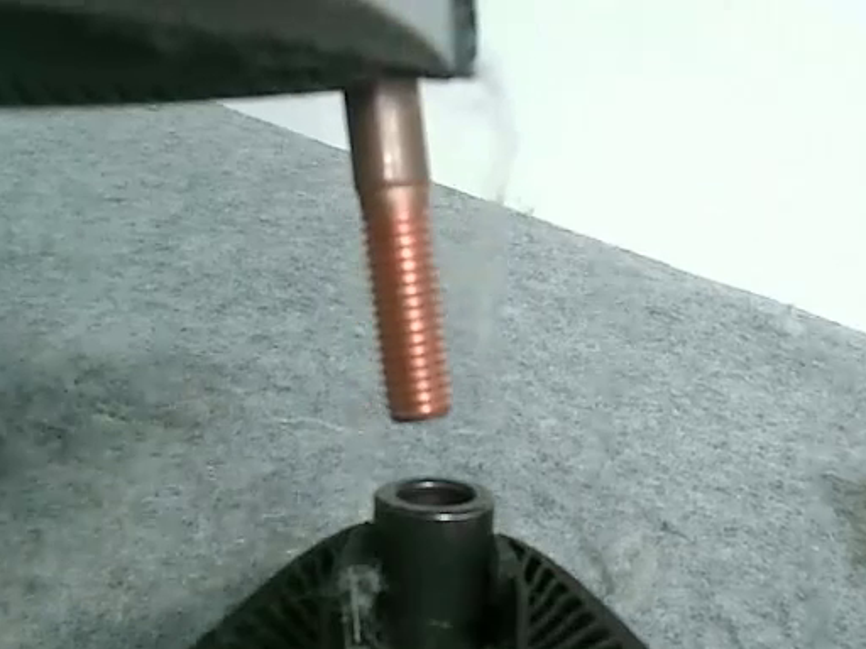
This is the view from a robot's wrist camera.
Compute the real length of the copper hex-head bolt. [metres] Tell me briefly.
About 0.041 meters, I think.
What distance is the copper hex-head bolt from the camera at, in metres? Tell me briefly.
Roughly 0.091 meters.
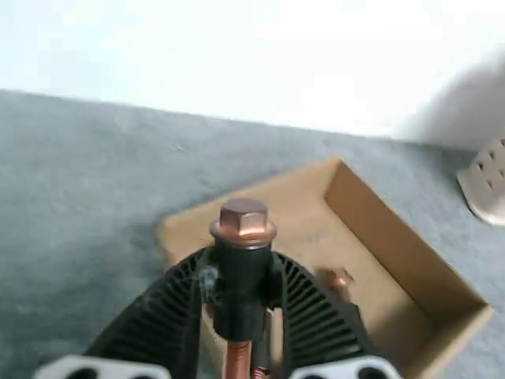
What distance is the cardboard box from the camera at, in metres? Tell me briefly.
Roughly 0.266 meters.
